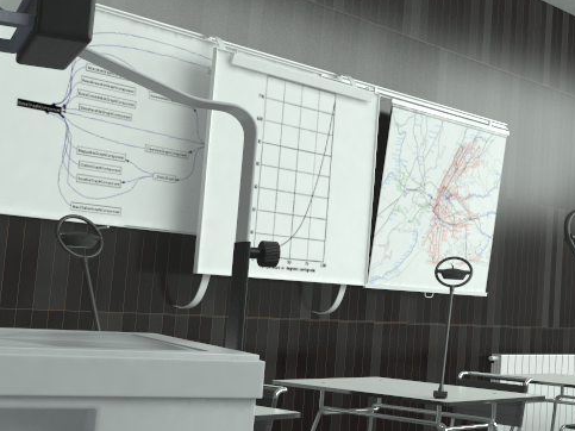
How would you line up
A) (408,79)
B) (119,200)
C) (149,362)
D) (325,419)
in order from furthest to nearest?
(408,79) → (325,419) → (119,200) → (149,362)

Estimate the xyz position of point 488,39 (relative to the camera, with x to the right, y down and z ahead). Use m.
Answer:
(1.36, -1.19, 7.06)

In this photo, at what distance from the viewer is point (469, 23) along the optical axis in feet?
22.7

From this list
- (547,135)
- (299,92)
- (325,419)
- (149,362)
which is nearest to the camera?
(149,362)

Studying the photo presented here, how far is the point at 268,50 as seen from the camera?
562 cm

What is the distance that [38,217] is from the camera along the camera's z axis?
4597 millimetres

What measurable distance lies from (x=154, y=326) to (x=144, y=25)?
1.42m

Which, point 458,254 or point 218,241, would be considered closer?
point 218,241

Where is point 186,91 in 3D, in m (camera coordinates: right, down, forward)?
(-0.49, -0.60, 5.18)

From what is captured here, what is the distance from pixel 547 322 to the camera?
24.6ft

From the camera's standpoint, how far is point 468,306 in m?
6.83

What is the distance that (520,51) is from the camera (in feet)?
24.1

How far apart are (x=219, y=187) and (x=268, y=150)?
373 mm

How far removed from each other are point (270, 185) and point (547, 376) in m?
1.79

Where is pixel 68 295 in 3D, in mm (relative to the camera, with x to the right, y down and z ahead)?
(-955, 352, 4755)

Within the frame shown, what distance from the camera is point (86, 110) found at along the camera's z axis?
4787 millimetres

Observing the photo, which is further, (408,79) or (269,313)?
(408,79)

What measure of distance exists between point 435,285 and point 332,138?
1.37 meters

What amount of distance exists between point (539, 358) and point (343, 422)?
6.37 feet

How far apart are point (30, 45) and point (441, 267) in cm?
530

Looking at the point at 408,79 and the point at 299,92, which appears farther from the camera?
the point at 408,79

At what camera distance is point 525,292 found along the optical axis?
7.31 meters

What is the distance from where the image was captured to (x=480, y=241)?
6.76 m
